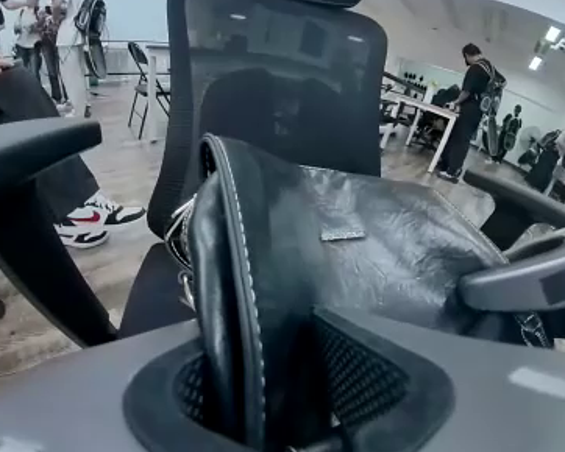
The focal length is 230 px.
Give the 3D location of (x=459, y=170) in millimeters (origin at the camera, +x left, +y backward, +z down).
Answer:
(-2182, -2440, -632)

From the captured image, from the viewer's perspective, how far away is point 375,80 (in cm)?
45.4

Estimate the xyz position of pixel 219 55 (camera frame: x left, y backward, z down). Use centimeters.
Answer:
(11.6, -35.3, -30.8)

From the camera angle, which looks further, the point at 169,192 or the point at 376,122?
the point at 376,122

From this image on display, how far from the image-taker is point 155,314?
0.836ft

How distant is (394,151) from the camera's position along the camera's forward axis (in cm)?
287.6

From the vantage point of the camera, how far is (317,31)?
0.405 meters

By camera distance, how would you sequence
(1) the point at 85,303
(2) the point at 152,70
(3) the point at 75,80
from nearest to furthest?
(1) the point at 85,303, (2) the point at 152,70, (3) the point at 75,80

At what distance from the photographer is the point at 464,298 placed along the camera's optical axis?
0.440 ft

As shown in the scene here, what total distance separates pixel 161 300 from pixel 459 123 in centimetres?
321.1

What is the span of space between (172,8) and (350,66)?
1.267ft

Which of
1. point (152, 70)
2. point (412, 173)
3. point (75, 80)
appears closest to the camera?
point (152, 70)

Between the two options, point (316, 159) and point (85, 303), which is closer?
point (85, 303)

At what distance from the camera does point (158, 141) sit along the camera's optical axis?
1710 mm

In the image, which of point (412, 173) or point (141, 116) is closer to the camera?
point (141, 116)

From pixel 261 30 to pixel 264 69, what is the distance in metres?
0.091

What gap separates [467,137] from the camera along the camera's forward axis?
7.371 feet

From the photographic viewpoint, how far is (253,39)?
36.8 centimetres

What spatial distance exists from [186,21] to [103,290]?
821 millimetres

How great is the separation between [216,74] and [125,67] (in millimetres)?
3295

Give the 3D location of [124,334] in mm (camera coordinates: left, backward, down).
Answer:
(171, -221, 122)

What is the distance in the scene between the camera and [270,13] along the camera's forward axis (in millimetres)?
371

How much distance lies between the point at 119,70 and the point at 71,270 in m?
3.546
